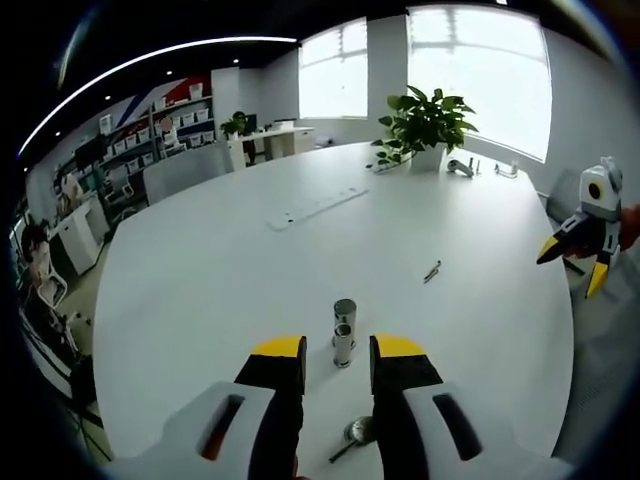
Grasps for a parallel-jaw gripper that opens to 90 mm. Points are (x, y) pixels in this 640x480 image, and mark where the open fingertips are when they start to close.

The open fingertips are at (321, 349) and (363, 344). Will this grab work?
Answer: Yes

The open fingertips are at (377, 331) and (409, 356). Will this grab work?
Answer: No

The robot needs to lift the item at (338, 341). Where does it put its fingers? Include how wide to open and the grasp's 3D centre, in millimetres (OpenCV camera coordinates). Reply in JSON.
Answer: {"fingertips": [[323, 346], [362, 347]], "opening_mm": 35, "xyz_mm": [8, 92, 173]}

